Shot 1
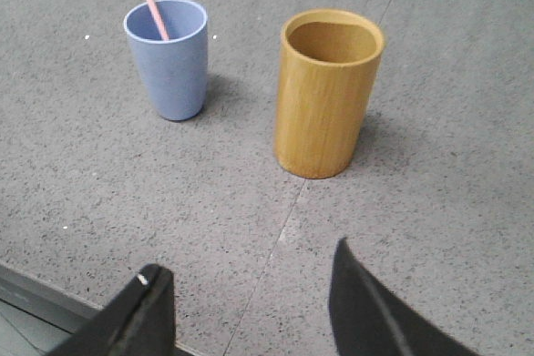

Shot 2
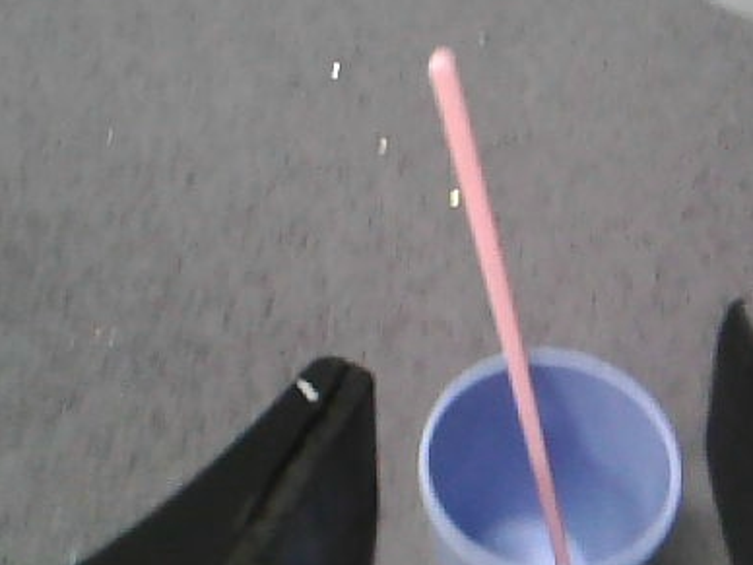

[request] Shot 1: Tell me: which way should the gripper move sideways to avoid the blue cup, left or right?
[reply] Right.
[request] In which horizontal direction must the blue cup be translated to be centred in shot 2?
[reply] Left.
